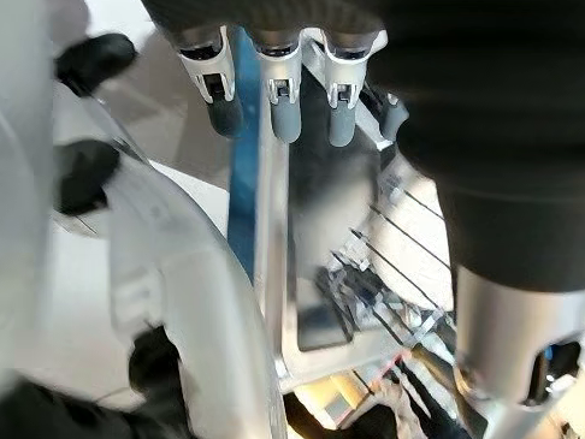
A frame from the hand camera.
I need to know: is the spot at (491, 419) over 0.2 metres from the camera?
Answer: no
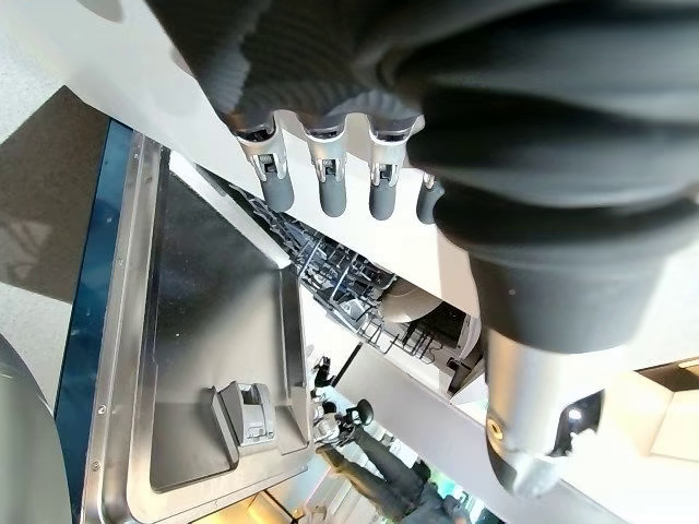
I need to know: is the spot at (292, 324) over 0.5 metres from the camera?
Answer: yes
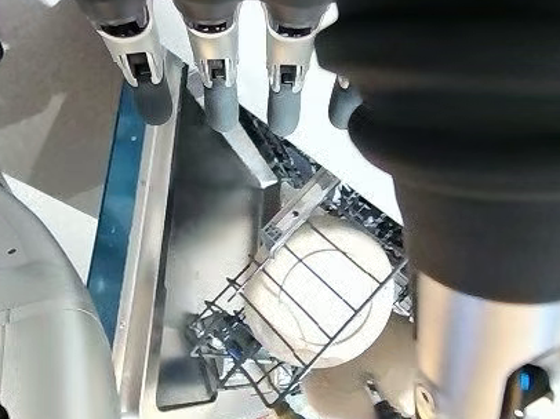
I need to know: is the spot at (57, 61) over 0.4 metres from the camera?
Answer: yes
